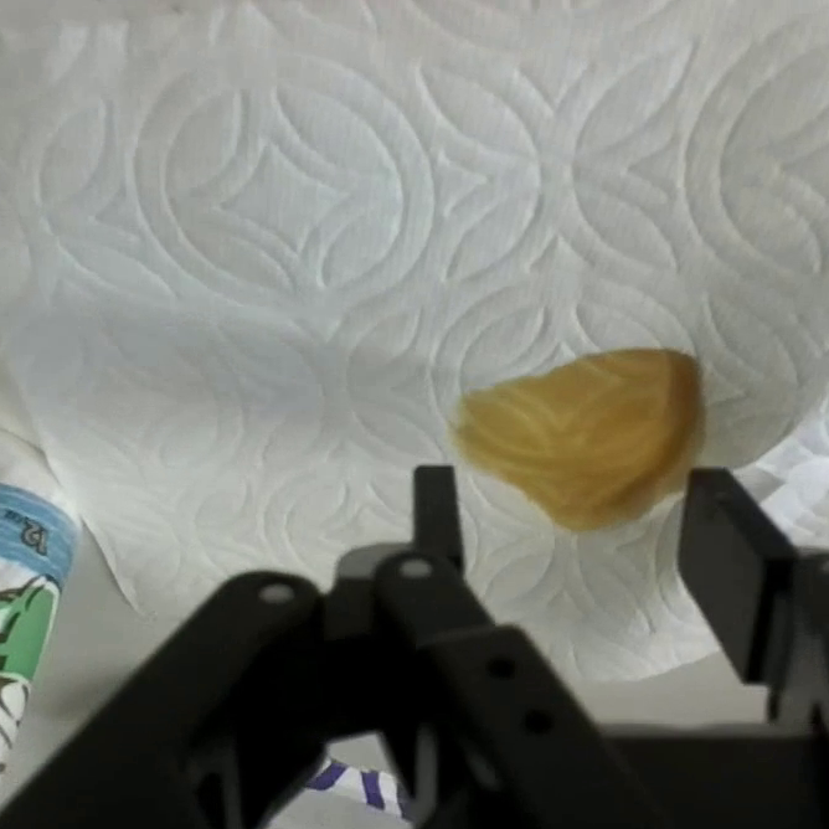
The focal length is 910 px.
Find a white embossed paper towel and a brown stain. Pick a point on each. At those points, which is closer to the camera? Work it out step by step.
White embossed paper towel: at (293, 214), depth: about 18.5 cm
Brown stain: at (586, 431), depth: about 21.3 cm
Depths: 18.5 < 21.3
Closer to the camera: white embossed paper towel
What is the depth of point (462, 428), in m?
0.219
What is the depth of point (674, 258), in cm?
18.2
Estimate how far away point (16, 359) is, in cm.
22.1
